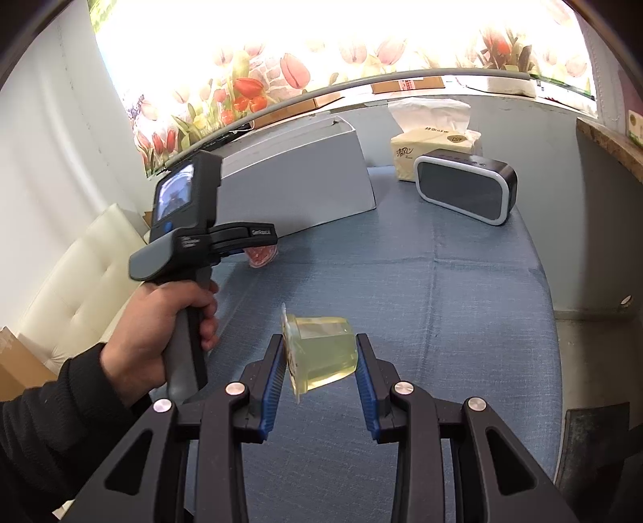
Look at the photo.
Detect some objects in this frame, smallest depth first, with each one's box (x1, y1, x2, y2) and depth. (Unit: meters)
1. black speaker: [414, 149, 517, 226]; 0.222 m
2. white cardboard box: [217, 115, 376, 237]; 0.303 m
3. yellow tissue pack: [390, 127, 480, 182]; 0.324 m
4. brown cardboard box: [371, 76, 444, 94]; 0.460 m
5. brown cardboard box: [254, 92, 342, 129]; 0.558 m

